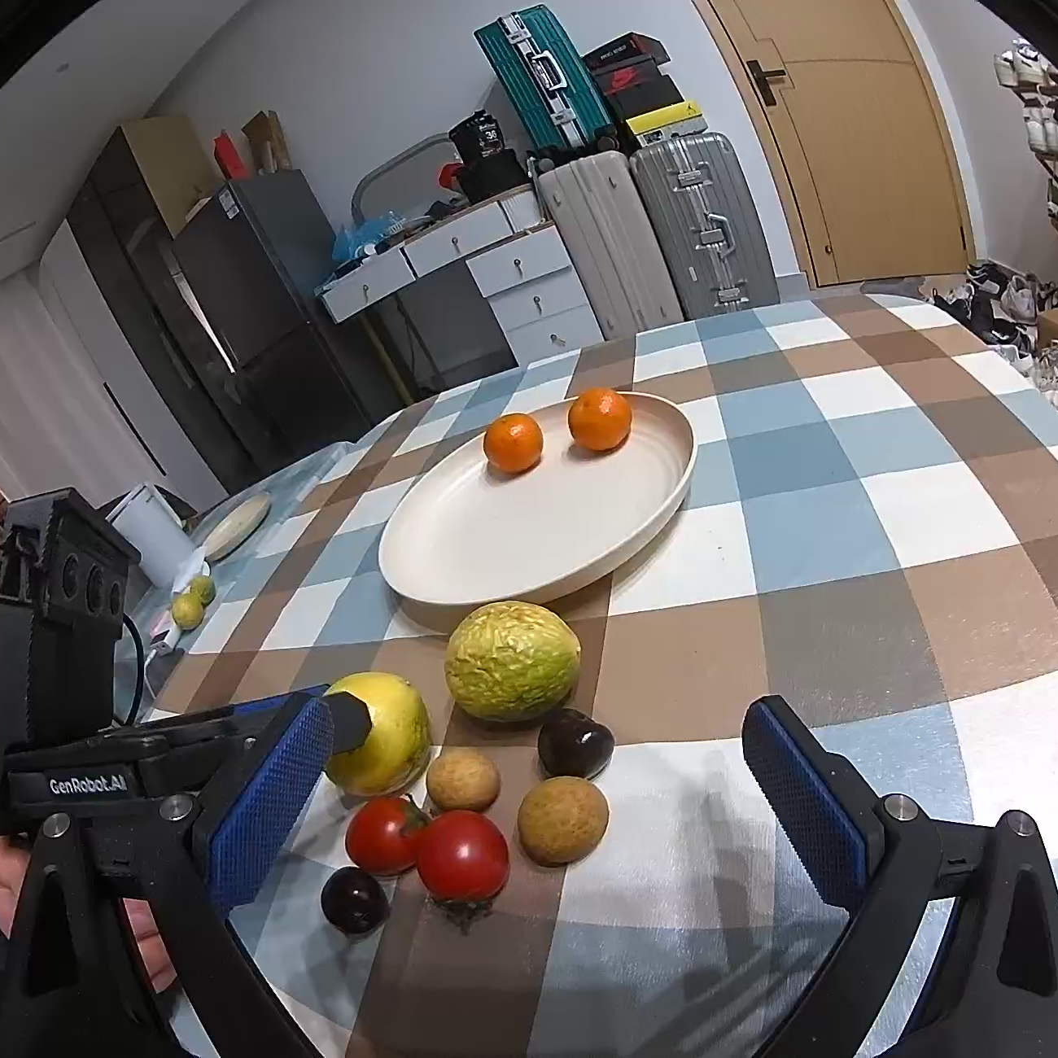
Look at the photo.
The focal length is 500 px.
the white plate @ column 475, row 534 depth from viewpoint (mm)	307
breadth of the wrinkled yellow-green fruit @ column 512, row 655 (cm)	4.8
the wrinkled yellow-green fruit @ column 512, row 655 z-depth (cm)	16.7
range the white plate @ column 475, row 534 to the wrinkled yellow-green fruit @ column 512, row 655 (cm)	15.1
